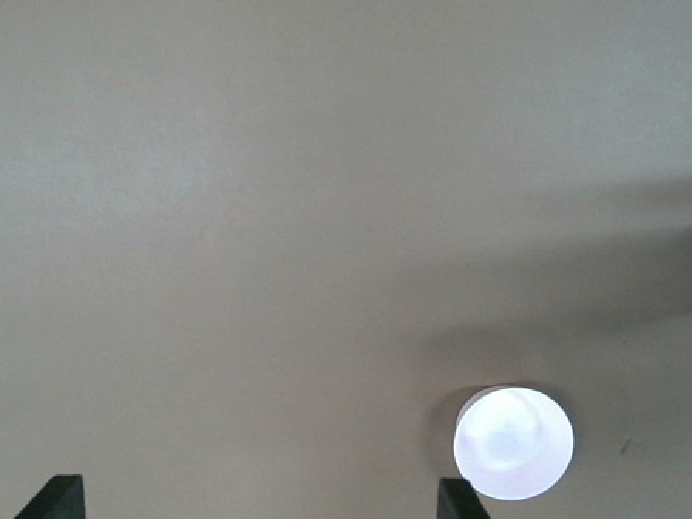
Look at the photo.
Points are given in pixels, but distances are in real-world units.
Input: From the spot at (377, 218), how far is the spot at (94, 193)? Reply in plain English.
Output: 11.4 in
Input: i need the depth for the spot at (217, 209)
Reply in plain English.
Output: Roughly 23.9 in.
Input: What's the as-the-crow-flies distance from the spot at (510, 27) to the spot at (593, 212)? Reply in plain English.
Output: Straight line: 7.8 in.
Input: How far into the scene is the spot at (8, 111), counting from the camera? Reply in plain English.
Output: It's 23.1 in away.
